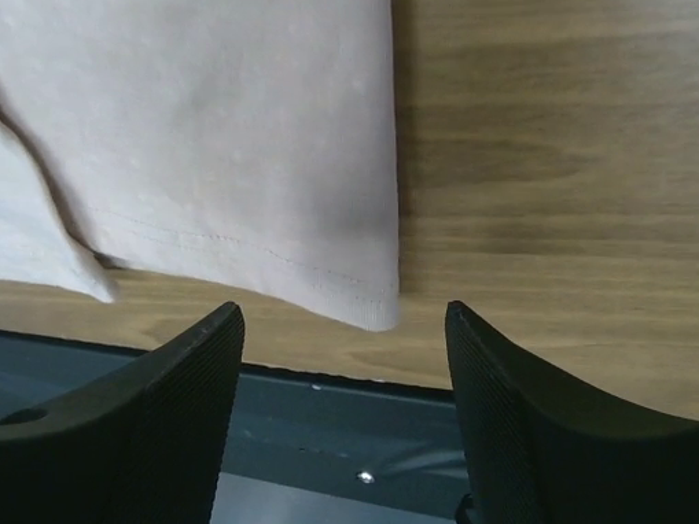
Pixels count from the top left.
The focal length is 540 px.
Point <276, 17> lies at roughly 125 millimeters from the camera.
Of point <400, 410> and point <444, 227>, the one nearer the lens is point <444, 227>.
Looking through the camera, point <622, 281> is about 153 millimeters away.
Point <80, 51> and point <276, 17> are 63 millimeters apart.
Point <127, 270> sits 226 millimeters from the camera.
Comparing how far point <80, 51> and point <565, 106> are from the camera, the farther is point <80, 51>.
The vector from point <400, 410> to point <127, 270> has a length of 132 millimeters.
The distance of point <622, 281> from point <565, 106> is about 60 millimeters.
